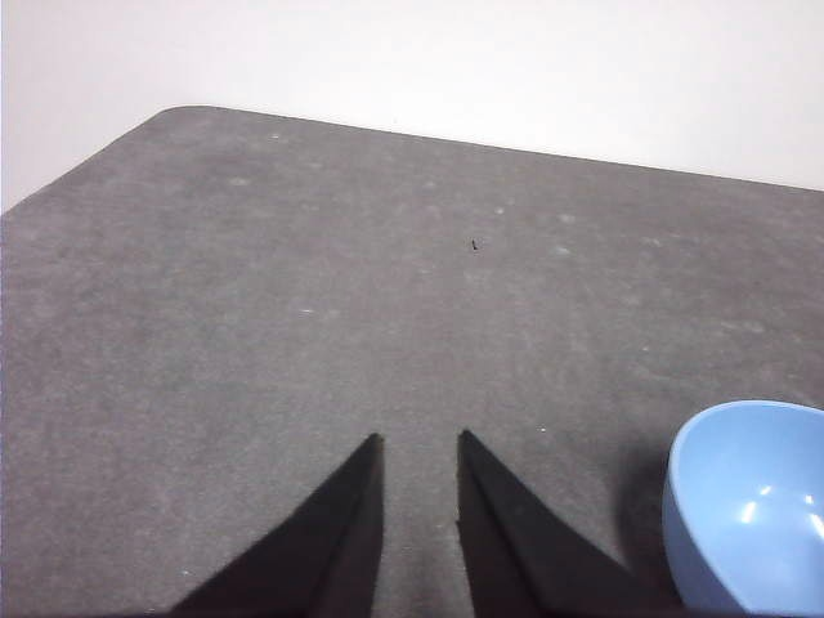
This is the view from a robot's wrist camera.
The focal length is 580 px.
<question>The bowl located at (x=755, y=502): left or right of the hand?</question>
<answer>Right.</answer>
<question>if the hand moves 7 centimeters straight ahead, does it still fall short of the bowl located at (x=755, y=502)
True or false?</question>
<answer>True.</answer>
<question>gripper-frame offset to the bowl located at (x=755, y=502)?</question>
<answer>Right 14.8 centimeters, down 10.2 centimeters, forward 11.1 centimeters.</answer>
